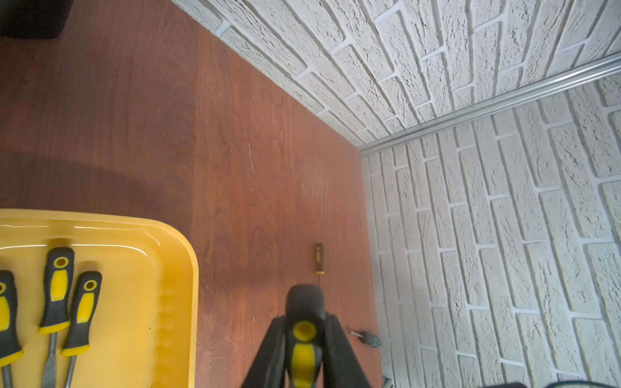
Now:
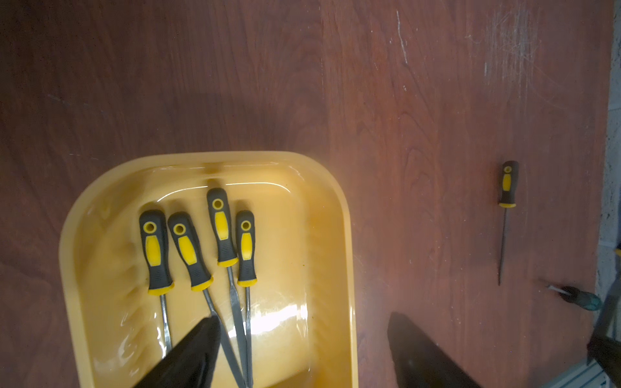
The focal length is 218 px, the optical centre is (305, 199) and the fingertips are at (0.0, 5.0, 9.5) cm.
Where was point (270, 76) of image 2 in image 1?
[145, 162]
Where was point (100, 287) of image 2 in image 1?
out of view
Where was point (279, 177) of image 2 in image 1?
[137, 242]
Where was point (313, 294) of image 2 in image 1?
[155, 359]
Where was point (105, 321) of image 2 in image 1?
out of view
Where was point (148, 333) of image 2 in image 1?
out of view
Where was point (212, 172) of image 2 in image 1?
[60, 231]
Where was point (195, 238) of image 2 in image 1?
[15, 301]
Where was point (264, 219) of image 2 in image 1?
[113, 280]
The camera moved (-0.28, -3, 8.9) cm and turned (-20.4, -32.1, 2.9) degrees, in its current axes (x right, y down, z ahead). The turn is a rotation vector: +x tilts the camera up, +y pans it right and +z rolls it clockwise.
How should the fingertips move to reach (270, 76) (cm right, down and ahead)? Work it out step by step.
Same point in image 1: (145, 162)
Lens distortion: small, but non-square pixels can throw off triangulation
Depth ≈ 20.2 cm
Right of the camera ≈ -3.2 cm
Down from the camera ≈ -10.8 cm
Offset = (right, down, depth) − fingertips = (-3.2, -10.8, 20.2) − (0.0, 5.0, 9.5) = (-3.2, -15.8, 10.7) cm
If I closed now, would that point be between the fingertips? no
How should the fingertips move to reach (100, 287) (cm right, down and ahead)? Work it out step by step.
Same point in image 1: out of view, so can't triangulate
Depth ≈ 13.1 cm
Right of the camera ≈ -12.4 cm
Down from the camera ≈ 4.9 cm
Offset = (right, down, depth) − fingertips = (-12.4, 4.9, 13.1) − (0.0, 5.0, 9.5) = (-12.4, -0.1, 3.6) cm
If I closed now, would that point be between the fingertips? no
